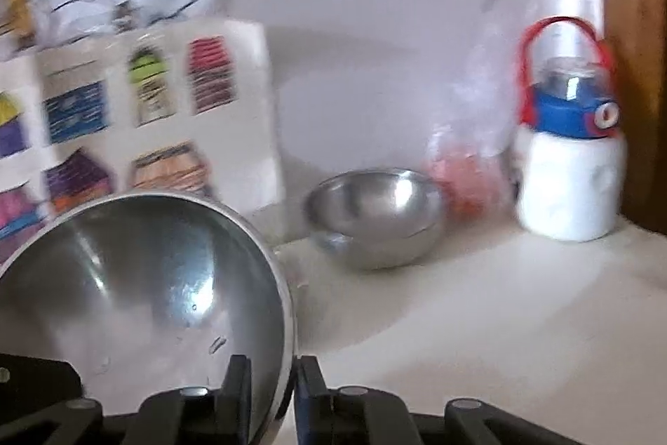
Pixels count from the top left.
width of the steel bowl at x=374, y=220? 117 millimetres
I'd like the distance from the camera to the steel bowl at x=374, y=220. 465 millimetres
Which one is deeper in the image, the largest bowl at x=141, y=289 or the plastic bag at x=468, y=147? The plastic bag
